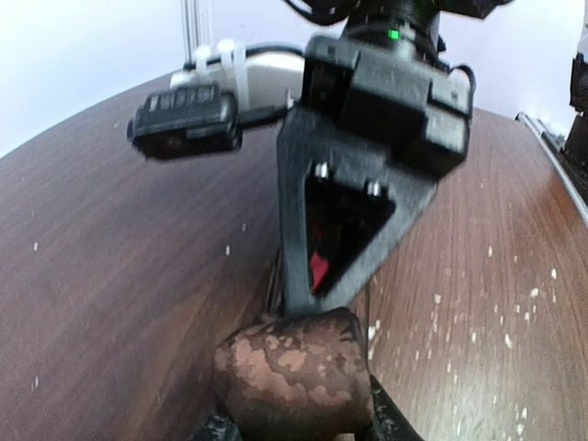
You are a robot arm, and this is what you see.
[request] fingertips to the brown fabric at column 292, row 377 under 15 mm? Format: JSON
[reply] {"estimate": false}
